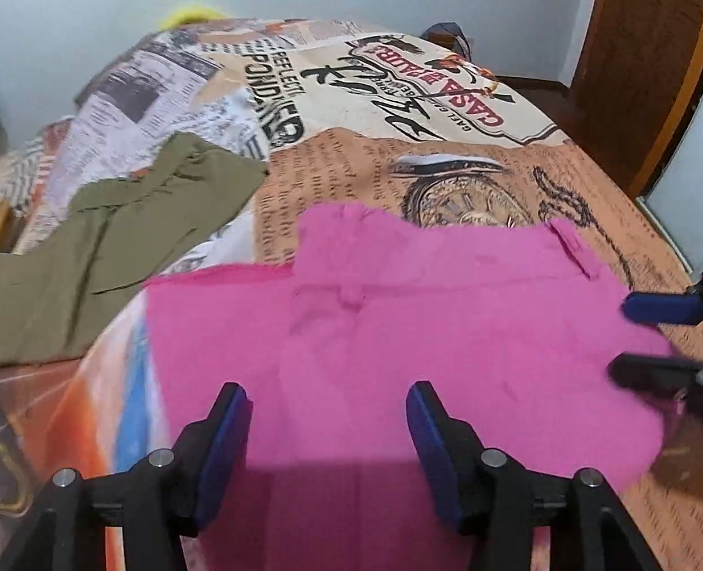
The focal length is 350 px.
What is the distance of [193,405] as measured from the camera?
0.392 feet

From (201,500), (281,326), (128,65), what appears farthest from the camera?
(128,65)

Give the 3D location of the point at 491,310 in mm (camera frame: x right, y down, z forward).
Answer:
(64, 11, 150)

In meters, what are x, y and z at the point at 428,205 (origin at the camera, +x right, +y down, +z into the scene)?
(0.054, -0.056, 0.235)

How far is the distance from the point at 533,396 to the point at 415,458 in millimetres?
56

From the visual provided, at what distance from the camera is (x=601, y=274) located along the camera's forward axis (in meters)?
0.182

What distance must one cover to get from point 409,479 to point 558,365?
0.085m

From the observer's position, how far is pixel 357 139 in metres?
0.269

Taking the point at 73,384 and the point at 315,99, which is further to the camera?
the point at 315,99

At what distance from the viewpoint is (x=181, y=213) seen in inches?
11.66

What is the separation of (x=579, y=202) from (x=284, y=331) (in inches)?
12.45

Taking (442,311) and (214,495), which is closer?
(214,495)

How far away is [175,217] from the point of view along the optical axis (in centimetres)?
29.5

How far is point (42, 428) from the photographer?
161mm

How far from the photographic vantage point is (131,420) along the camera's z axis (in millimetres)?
141

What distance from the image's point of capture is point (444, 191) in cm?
24.7

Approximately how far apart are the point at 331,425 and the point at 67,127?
887 mm

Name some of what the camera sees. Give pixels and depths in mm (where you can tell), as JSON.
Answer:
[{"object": "printed bedspread", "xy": [440, 136]}, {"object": "pink pants", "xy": [399, 334], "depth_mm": 137}, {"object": "wooden door", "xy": [650, 49]}]
